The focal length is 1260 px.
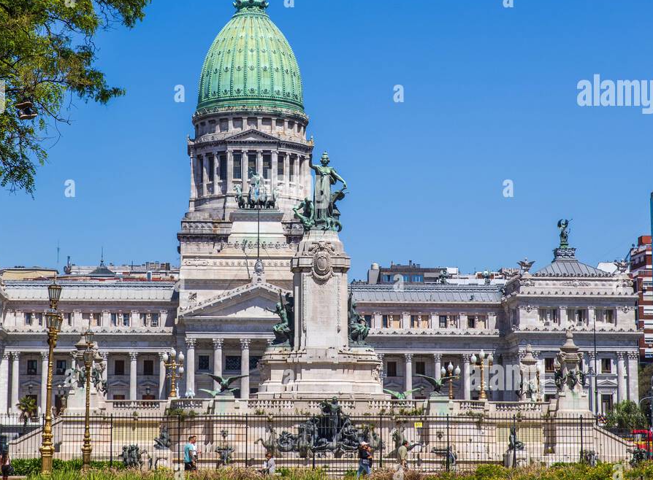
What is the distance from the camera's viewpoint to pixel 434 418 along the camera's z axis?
172ft

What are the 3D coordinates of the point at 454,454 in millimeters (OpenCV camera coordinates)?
(4720, 7927, 46735)

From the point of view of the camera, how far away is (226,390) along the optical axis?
5746cm

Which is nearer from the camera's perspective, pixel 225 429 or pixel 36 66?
pixel 36 66

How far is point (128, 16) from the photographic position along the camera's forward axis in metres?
33.2

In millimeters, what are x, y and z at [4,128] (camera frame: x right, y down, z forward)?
(-7439, -2592, 28921)

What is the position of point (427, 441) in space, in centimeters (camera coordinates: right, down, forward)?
(415, 830, 5210)

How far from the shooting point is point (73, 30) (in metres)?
31.8

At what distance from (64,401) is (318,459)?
24900 mm

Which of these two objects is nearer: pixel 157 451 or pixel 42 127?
pixel 42 127

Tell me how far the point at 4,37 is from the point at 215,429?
28850 mm

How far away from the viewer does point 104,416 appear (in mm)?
53853

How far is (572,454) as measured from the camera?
53.1m

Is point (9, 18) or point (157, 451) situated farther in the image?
point (157, 451)

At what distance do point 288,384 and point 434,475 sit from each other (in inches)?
872

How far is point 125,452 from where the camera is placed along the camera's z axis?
4398 cm

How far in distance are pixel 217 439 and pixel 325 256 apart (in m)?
10.9

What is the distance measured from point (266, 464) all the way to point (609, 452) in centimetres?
1724

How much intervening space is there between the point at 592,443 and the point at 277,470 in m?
17.0

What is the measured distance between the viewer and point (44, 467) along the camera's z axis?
36027 millimetres

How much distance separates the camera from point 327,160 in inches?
2440

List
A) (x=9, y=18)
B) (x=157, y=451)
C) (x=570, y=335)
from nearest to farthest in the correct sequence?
(x=9, y=18)
(x=157, y=451)
(x=570, y=335)

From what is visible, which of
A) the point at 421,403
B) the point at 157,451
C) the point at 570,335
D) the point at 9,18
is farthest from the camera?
the point at 570,335
